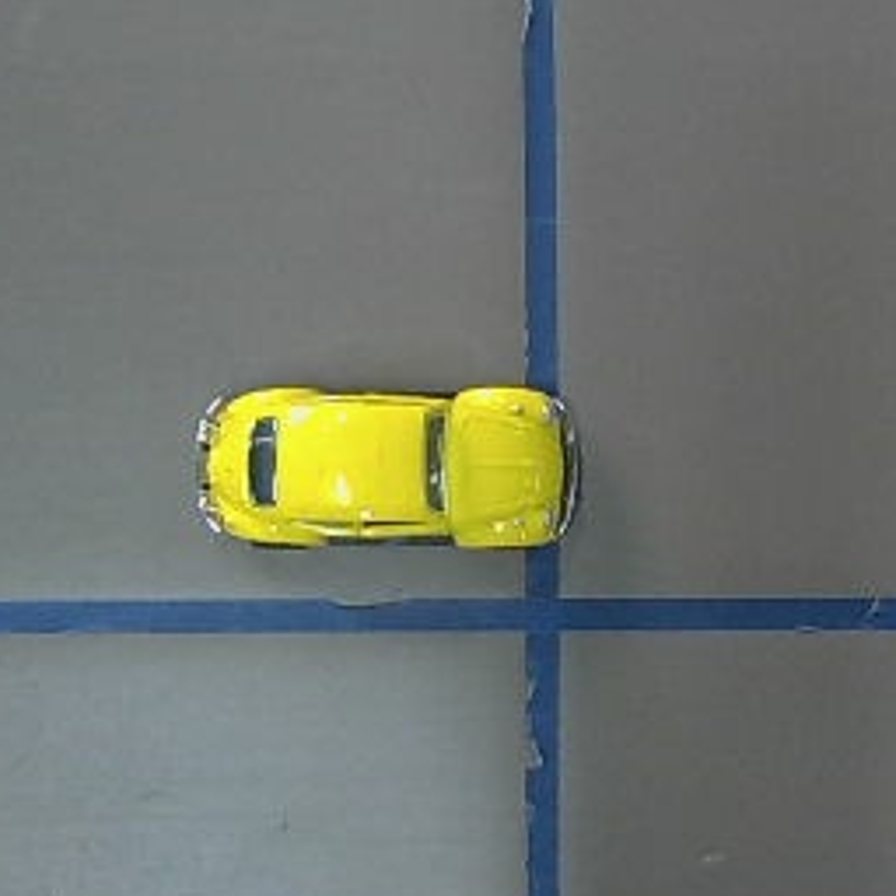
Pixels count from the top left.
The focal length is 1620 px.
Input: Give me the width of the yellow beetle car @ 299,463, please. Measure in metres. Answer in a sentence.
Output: The yellow beetle car @ 299,463 is roughly 0.04 metres across.
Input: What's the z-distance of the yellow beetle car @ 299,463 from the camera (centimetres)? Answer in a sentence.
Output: The z-distance from the camera to the yellow beetle car @ 299,463 is 46 centimetres.
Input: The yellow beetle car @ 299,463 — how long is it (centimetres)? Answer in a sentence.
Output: Tip to tip, the yellow beetle car @ 299,463 measures about 11 centimetres.
